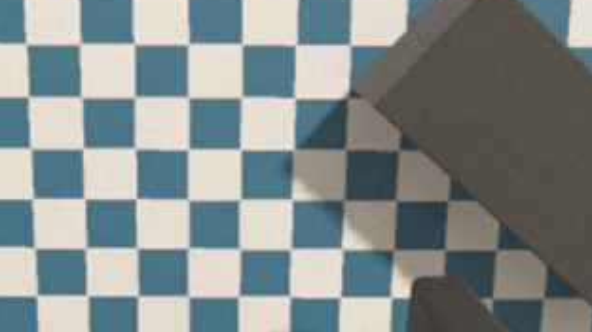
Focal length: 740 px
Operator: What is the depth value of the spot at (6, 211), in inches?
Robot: 5.5 in
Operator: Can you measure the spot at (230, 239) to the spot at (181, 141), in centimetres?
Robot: 2.2 cm
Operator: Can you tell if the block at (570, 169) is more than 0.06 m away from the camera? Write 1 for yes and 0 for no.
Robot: 1
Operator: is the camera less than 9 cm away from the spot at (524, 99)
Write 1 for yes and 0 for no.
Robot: 0
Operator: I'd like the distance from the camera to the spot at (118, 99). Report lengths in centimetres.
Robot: 13.6 cm
